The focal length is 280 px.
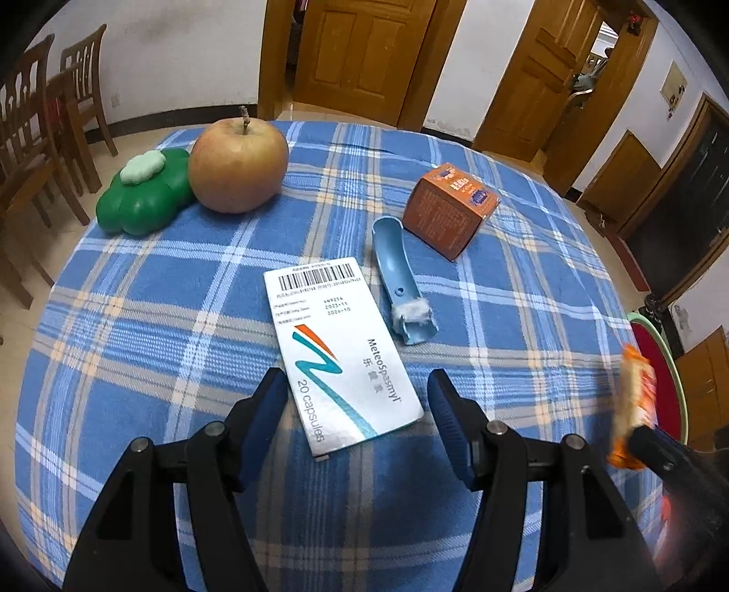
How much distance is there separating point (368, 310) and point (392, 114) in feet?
6.206

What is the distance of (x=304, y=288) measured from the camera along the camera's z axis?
0.129 meters

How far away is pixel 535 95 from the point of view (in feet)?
4.436

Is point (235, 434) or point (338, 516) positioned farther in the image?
point (338, 516)

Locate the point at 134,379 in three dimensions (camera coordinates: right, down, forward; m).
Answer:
(-0.114, 0.039, 0.103)

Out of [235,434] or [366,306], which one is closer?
[235,434]

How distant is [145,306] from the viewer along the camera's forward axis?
12.4 cm

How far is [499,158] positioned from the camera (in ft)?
5.756

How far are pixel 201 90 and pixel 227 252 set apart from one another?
177.2 cm

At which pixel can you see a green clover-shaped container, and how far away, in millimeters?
[143,197], 137 millimeters

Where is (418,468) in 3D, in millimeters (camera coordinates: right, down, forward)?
(26, 77, 111)

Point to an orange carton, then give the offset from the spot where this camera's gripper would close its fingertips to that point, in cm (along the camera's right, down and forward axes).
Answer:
(449, 210), offset (5.6, -9.2, 3.4)

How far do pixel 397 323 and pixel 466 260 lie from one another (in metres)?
0.085

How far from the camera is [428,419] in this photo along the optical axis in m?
0.126

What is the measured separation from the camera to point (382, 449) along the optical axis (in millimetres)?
114

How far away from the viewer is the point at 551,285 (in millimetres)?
202

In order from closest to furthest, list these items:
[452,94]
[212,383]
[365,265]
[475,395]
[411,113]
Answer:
[212,383] → [475,395] → [365,265] → [452,94] → [411,113]

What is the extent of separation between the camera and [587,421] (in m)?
0.137

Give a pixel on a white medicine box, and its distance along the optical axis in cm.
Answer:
(339, 345), 11.7 cm

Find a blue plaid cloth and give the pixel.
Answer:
(136, 318)

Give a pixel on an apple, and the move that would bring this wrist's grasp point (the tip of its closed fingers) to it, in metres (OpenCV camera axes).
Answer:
(239,165), offset (-0.069, -0.112, 0.006)

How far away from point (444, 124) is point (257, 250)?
5.617ft
